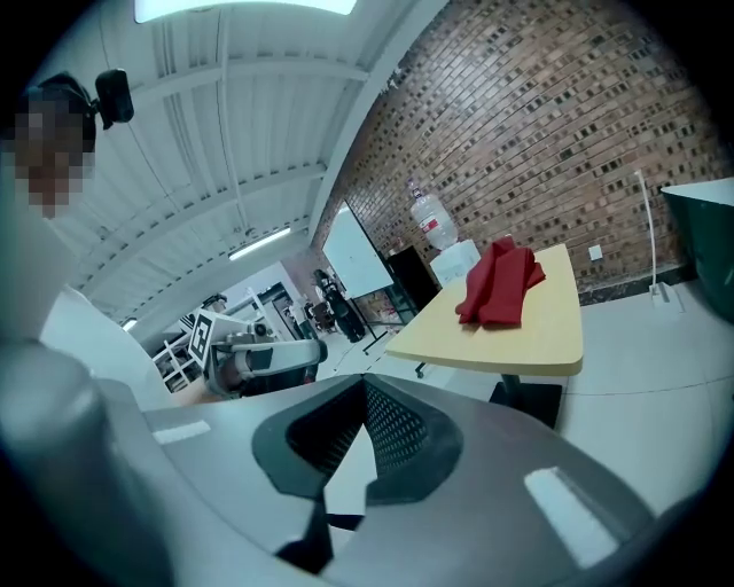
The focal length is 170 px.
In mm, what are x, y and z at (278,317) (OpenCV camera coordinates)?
(-2136, 652, 3955)

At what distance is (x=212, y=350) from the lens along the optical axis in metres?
0.156

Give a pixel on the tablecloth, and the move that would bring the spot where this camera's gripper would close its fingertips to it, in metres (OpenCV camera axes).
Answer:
(500, 282), offset (0.392, -0.075, 0.318)

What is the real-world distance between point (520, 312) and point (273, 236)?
3.292 metres

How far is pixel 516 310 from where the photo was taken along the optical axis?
360mm

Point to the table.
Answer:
(539, 334)

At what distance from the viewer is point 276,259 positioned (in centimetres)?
365.5

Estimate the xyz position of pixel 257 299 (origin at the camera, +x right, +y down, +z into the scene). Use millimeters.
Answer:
(-2024, 178, 2947)

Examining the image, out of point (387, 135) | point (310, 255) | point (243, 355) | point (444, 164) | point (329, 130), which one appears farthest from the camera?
point (310, 255)

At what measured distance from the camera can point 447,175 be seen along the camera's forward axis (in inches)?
47.84

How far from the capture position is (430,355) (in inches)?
17.97

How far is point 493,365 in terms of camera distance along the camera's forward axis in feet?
0.973

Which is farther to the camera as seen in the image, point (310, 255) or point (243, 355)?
point (310, 255)

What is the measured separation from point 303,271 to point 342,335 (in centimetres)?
191.9

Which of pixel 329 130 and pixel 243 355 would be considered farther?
pixel 329 130

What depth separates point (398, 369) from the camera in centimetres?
175.5

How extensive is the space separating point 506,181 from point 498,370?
1.331m

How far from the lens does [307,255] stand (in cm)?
435.5

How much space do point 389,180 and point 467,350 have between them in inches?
72.53
